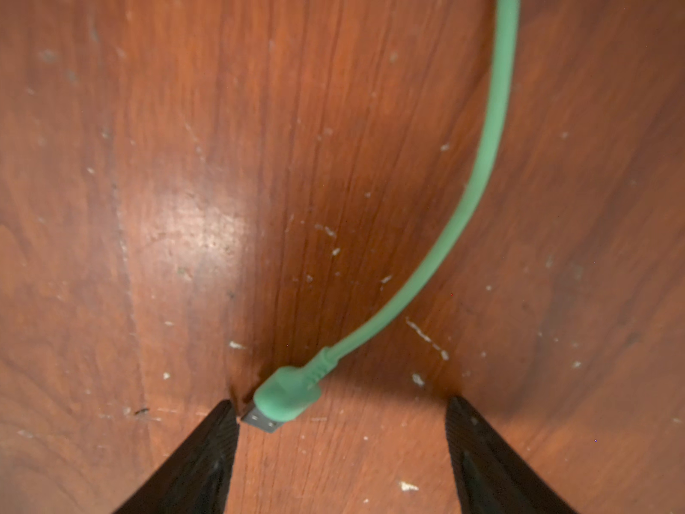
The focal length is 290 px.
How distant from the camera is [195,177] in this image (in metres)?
0.07

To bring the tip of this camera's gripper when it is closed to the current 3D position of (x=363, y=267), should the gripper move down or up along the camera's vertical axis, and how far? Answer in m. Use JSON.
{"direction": "up", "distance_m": 0.046}

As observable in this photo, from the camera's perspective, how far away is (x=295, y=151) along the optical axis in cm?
6.3

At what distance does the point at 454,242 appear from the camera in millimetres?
71

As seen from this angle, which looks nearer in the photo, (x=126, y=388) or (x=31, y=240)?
(x=31, y=240)

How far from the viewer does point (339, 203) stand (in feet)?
0.22

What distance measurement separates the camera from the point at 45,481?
124 mm

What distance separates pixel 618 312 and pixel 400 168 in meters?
0.07

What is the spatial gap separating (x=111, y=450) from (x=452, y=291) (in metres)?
0.14

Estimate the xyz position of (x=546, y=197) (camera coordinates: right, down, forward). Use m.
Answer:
(0.046, -0.013, 0.066)

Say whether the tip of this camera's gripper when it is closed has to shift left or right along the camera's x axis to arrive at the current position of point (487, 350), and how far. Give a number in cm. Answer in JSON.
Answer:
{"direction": "right", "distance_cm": 4.4}

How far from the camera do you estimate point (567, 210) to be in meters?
0.07

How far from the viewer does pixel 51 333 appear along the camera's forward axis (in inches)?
3.45

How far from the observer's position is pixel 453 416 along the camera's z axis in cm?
9.3

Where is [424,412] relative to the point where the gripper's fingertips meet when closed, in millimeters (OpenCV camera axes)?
(29, 0, 2)

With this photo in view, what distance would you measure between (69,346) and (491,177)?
12.9 centimetres

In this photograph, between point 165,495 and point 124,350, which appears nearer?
point 165,495

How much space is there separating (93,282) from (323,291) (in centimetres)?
6.3

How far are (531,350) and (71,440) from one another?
166mm

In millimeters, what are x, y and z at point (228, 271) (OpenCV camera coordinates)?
(-30, 3, 76)

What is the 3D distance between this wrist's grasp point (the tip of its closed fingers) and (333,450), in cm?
2.3

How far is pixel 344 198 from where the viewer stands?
0.07 metres

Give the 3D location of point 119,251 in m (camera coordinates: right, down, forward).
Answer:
(-0.058, -0.001, 0.075)

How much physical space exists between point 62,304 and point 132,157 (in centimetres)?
5.1

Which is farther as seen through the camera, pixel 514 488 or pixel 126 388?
pixel 126 388
